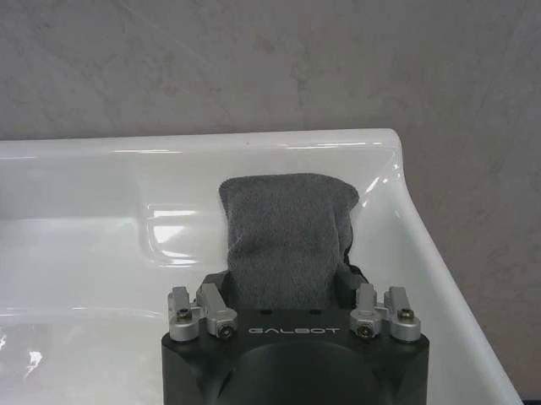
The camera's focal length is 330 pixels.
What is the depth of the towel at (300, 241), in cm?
22.2
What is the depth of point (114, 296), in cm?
24.3
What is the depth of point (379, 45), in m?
0.235
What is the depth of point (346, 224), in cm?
22.8
